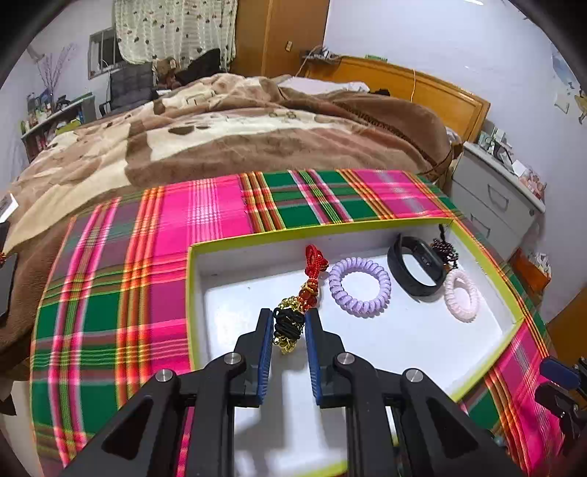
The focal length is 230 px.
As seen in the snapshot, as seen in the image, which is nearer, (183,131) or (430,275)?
(430,275)

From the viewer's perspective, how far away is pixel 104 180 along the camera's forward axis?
34.4 centimetres

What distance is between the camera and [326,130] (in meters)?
0.635

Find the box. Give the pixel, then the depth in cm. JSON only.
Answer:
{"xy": [256, 240], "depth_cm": 16.1}

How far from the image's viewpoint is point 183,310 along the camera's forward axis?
5.77 inches

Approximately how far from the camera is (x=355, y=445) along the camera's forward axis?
4.1cm

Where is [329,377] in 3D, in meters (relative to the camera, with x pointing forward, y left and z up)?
(0.070, -0.014, -0.042)

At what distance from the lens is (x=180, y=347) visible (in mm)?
127

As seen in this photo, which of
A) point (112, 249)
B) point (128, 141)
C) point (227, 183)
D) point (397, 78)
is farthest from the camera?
point (397, 78)

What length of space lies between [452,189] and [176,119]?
1086 millimetres

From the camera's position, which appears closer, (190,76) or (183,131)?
(183,131)

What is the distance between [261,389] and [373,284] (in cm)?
13.6

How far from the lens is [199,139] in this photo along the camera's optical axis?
483 mm

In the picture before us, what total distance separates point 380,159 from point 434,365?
530 millimetres

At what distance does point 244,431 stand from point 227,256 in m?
0.118

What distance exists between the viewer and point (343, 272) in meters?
0.178

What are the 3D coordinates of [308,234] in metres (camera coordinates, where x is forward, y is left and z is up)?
(0.173, -0.013, 0.017)

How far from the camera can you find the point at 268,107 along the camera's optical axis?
78.3 cm

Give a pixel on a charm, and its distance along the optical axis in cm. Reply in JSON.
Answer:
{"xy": [294, 312], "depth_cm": 13.2}
